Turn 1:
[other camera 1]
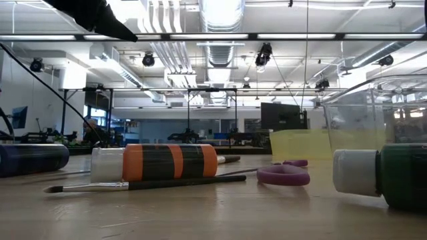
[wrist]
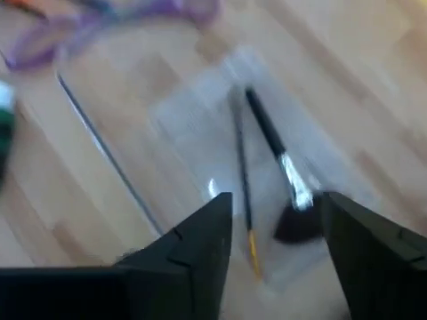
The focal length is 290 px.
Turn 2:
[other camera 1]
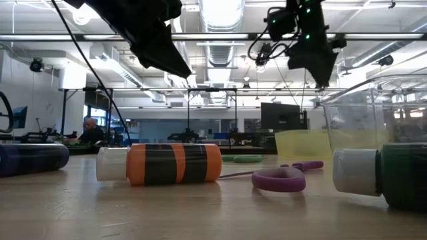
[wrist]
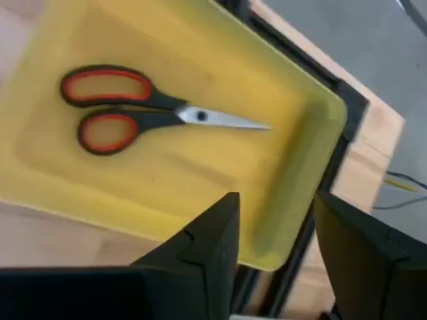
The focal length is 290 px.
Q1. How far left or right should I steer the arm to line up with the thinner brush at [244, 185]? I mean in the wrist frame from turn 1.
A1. Left: 2.2 cm

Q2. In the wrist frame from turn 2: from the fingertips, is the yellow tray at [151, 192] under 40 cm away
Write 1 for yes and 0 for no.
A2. 1

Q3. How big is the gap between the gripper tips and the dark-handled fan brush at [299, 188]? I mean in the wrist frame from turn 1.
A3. 14.4 cm

